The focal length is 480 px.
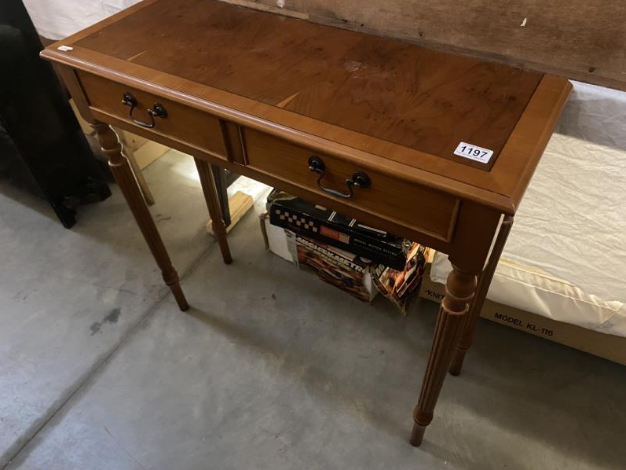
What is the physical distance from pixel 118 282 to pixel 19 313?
1.05 feet

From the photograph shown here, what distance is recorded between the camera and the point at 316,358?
1.40 metres

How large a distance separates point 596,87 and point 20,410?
162 centimetres

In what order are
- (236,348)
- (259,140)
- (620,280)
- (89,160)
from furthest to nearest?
(89,160), (236,348), (620,280), (259,140)

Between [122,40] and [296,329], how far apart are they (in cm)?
92

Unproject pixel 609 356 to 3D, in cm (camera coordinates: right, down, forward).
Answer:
(81, 33, 129)

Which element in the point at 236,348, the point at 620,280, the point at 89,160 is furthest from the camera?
the point at 89,160

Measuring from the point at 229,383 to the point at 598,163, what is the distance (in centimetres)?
122

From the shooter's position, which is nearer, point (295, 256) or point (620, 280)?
point (620, 280)

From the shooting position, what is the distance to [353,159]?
73 cm

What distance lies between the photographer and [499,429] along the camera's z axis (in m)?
1.24

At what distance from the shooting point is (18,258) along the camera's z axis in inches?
68.0

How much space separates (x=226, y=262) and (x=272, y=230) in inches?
8.2

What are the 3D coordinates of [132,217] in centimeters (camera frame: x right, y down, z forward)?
(-71, -7, 186)

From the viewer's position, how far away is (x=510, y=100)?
81cm

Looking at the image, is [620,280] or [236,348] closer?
[620,280]

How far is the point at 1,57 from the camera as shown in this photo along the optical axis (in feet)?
4.81

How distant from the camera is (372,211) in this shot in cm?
79

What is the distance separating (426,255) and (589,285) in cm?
45

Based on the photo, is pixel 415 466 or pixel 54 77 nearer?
pixel 415 466

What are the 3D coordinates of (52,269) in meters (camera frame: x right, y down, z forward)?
(-0.92, 0.12, 1.69)

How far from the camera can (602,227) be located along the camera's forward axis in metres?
1.26

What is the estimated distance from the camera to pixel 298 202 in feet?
4.72
